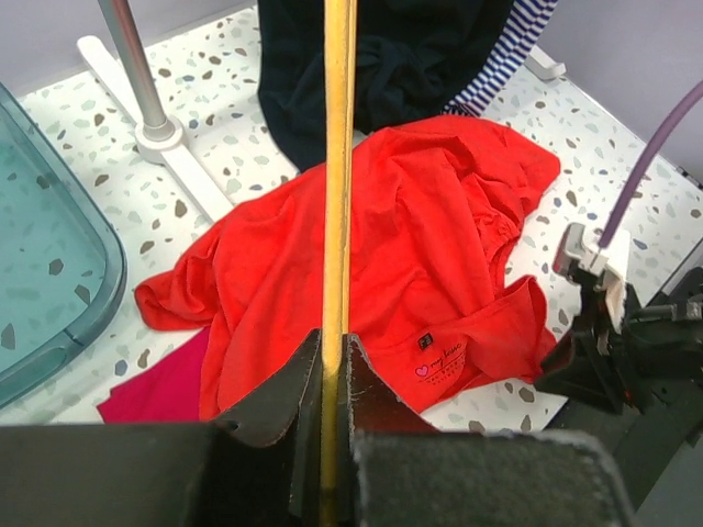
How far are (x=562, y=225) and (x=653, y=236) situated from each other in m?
0.135

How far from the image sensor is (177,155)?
0.506 m

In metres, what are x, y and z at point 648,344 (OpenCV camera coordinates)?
(0.216, 0.057, 0.315)

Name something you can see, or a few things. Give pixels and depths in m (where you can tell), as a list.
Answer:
- hanger [337, 165]
- label [442, 363]: 0.442 m

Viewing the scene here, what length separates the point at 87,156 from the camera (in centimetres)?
51.0

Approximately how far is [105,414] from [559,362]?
408 mm

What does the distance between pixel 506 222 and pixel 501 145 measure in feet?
0.372

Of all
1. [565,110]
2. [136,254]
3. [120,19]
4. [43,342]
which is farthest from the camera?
[565,110]

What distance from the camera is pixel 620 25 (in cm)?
64.6

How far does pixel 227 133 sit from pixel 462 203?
1.026ft

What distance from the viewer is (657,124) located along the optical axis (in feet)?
2.226

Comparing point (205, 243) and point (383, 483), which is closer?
point (383, 483)

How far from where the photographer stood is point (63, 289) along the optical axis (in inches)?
17.36

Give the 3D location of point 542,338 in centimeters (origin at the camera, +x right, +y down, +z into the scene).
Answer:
(19.8, 7.7, 46.0)

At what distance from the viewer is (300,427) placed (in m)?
0.071

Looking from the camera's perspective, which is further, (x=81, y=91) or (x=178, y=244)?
(x=81, y=91)

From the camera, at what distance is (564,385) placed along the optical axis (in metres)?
0.393

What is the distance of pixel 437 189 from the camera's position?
0.516 metres
